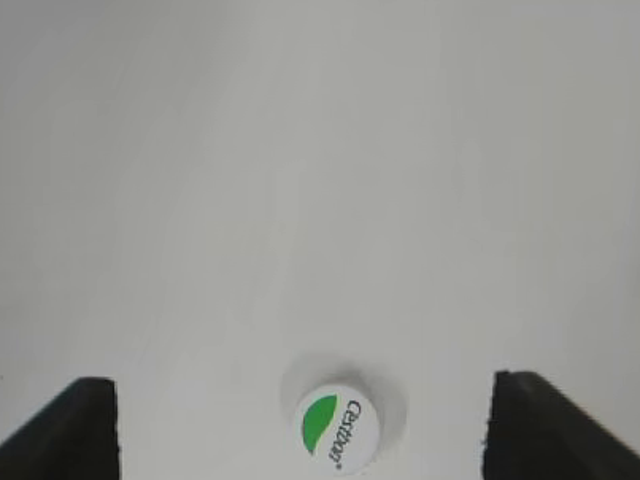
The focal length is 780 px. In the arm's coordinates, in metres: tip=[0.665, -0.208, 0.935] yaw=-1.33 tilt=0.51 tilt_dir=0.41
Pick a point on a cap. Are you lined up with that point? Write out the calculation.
Cap: pixel (335, 429)
Spot straight below the gripper: (336, 377)
Error right in the image ≈ 0.000 m
Error up in the image ≈ -0.017 m
Image right, in the arm's axes = (cos(yaw), sin(yaw)) = (cos(-1.33), sin(-1.33)) = (0.238, -0.971)
Image up, in the arm's axes = (-sin(yaw), cos(yaw)) = (0.971, 0.238)
Move = error right × image right + error up × image up = 0.000 × (0.238, -0.971) + (-0.017) × (0.971, 0.238) = (-0.017, -0.004) m
New position = tip + move = (0.665, -0.208) + (-0.017, -0.004) = (0.648, -0.212) m
Distance to move = √((-0.017)² + (-0.004)²) = 0.017 m
Lined up (within 0.02 m)? 0.017 < 0.02, so yes
